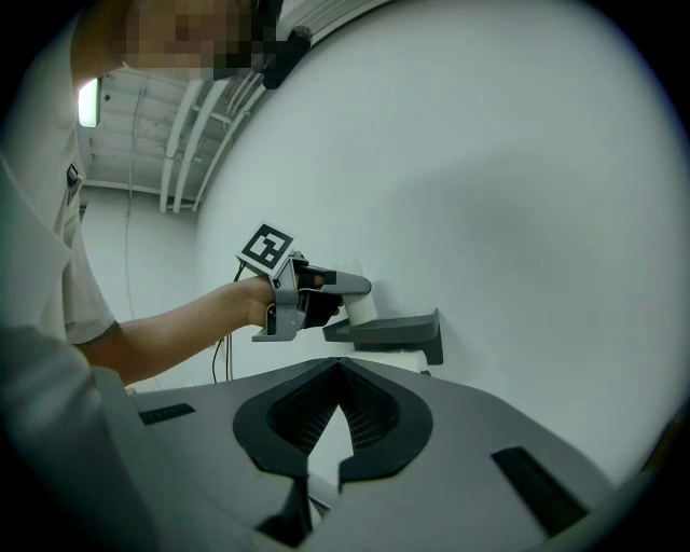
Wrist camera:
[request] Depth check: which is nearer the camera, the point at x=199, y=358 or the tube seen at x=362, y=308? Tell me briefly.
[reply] Should be the tube seen at x=362, y=308.
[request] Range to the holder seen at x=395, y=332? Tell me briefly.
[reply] 0.189 m from the camera.
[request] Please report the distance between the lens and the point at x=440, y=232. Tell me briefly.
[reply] Somewhere near 0.230 m.
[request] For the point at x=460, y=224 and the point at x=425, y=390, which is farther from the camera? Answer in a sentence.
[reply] That would be the point at x=460, y=224.
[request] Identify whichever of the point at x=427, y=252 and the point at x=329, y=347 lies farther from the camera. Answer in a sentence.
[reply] The point at x=329, y=347 is deeper.
